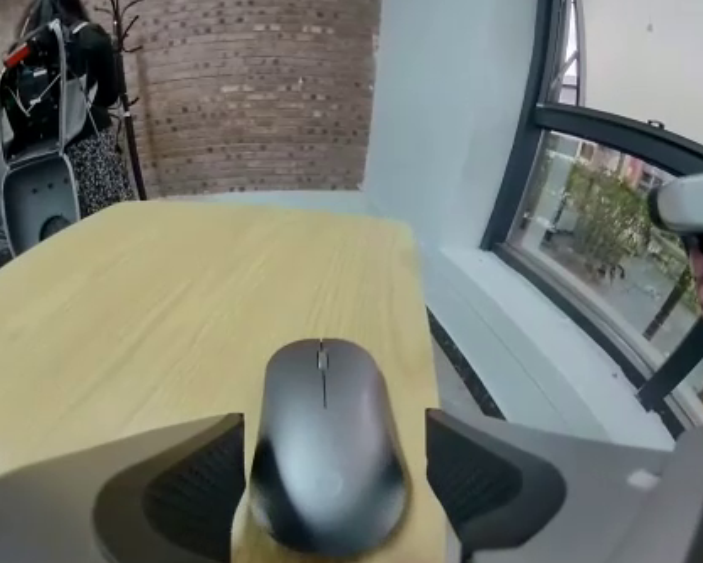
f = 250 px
Question: At what distance from the camera does the surface at column 553, row 319 appear?
Answer: 31.6 inches

Question: Depth of the surface at column 449, row 208 from the viewer?
Answer: 42.4 inches

Question: What's the as-the-crow-flies distance from the surface at column 184, row 272 to the surface at column 449, row 208?
Answer: 42.9 inches

Question: I'd like to know which is nearer the camera: the mouse seen at column 326, row 440 or the surface at column 149, row 290.
Answer: the mouse seen at column 326, row 440

Question: Nearer to camera: the surface at column 398, row 187, or the surface at column 270, row 258?
Answer: the surface at column 270, row 258

Question: Work out whether the surface at column 211, row 155 or the surface at column 184, row 272 is the more distant one.
Answer: the surface at column 211, row 155

Question: Any idea how far the surface at column 270, row 258 is from the mouse seen at column 326, row 440?
Answer: 8.2 inches

